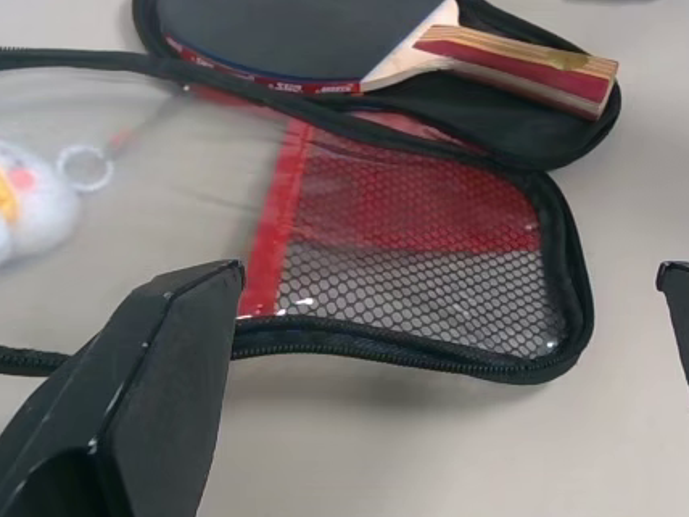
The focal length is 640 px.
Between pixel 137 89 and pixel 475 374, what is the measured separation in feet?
0.713

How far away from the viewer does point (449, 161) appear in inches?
10.47

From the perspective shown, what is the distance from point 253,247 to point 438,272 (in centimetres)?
6.8

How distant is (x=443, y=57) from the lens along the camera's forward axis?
0.995ft

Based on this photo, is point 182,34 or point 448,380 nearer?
point 448,380

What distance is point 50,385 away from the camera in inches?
2.71

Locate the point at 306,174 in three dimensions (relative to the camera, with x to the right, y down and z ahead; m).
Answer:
(-0.015, -0.034, 0.258)

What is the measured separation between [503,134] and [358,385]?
0.134m

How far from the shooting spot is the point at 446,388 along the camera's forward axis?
214mm

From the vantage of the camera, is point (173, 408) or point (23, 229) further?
point (23, 229)

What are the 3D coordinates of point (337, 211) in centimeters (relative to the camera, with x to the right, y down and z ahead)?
(-0.3, -1.8, 24.6)

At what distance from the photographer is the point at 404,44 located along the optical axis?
1.049 feet

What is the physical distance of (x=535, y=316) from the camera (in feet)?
0.707

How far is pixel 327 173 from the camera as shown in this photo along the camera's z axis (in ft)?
0.854

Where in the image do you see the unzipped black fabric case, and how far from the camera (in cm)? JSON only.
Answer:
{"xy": [532, 129], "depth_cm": 28.3}

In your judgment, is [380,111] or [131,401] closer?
[131,401]

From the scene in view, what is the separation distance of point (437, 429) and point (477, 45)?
18.7cm

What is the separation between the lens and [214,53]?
0.311 meters
